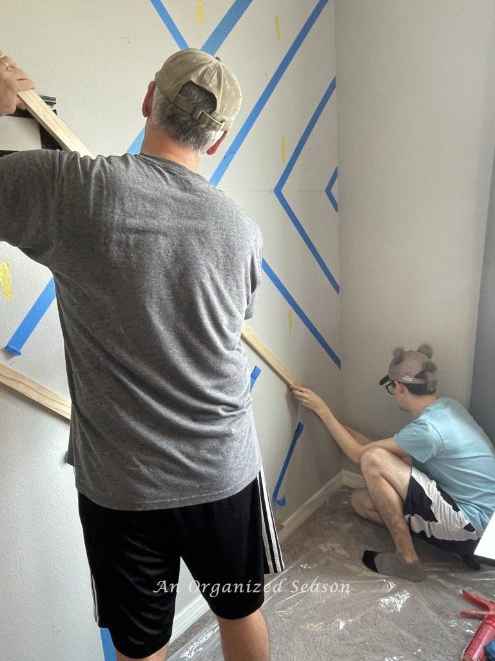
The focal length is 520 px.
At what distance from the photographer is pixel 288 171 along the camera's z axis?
2.18 meters

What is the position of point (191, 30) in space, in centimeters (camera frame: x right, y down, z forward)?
(-18, -98, 168)

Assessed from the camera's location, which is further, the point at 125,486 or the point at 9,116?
the point at 9,116

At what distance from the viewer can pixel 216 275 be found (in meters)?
1.04

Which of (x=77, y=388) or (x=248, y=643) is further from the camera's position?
(x=248, y=643)

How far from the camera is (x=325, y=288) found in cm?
252

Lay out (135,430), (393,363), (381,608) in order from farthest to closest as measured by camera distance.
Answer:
1. (393,363)
2. (381,608)
3. (135,430)

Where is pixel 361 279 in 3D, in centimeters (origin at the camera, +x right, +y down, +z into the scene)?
(56, -25, 254)

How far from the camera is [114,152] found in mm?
1516

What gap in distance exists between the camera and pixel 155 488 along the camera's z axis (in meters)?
1.04

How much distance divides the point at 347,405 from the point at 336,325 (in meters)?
0.44

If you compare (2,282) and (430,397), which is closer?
(2,282)

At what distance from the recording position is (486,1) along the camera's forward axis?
1.96 m

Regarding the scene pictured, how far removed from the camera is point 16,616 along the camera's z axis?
141 cm

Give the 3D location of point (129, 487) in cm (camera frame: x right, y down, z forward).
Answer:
(-24, 31, 103)

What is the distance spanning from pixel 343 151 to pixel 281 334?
37.0 inches

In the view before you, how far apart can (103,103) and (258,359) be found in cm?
113

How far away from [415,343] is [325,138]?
3.43ft

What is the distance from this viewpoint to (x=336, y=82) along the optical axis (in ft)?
7.84

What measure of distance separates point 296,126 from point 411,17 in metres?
0.64

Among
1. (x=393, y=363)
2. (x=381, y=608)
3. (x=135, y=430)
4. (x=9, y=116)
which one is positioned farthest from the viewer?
(x=393, y=363)

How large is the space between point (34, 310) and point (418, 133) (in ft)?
5.77

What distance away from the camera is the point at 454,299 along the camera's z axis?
2295 millimetres
